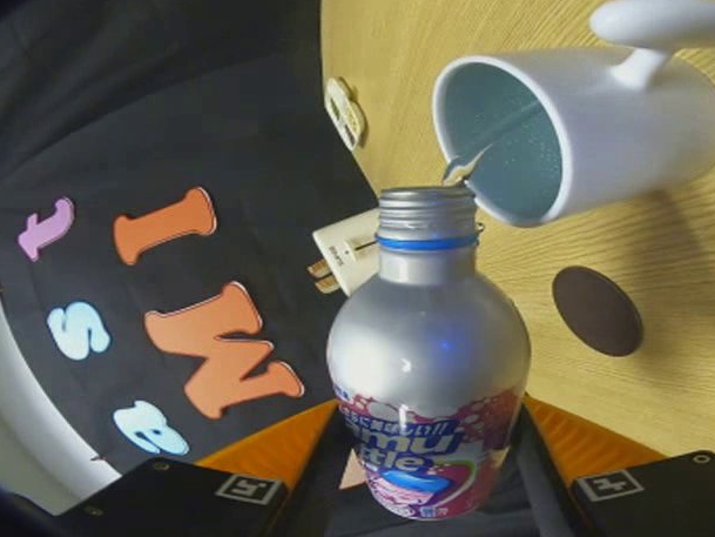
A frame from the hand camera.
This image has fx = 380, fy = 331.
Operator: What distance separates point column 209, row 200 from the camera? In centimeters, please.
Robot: 69.8 cm.
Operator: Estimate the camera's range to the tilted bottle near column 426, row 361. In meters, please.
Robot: 0.094 m.
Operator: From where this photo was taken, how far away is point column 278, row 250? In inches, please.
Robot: 28.5 in.
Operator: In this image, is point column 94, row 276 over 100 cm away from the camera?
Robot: Nope.
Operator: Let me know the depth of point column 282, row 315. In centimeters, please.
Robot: 73.1 cm.
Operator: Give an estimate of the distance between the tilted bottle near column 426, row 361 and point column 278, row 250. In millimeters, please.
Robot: 655 mm.
